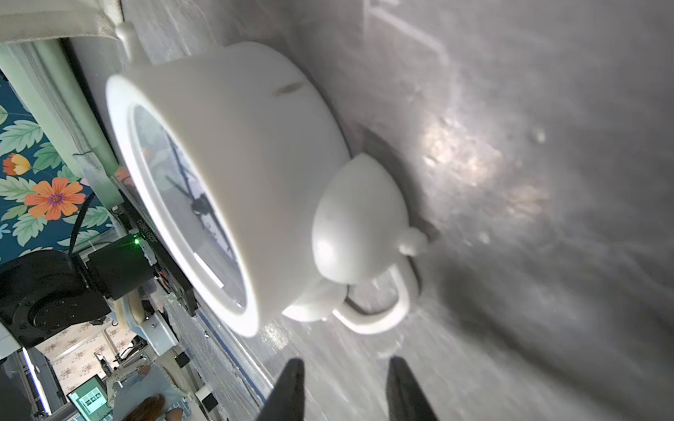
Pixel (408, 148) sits 8.0 centimetres from the camera.
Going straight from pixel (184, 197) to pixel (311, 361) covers 12.4 centimetres.
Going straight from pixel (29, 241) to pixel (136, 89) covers 77.9 centimetres.
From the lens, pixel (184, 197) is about 12.1 centimetres away.
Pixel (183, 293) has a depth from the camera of 38.3 centimetres.
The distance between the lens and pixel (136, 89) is 7.8 centimetres.
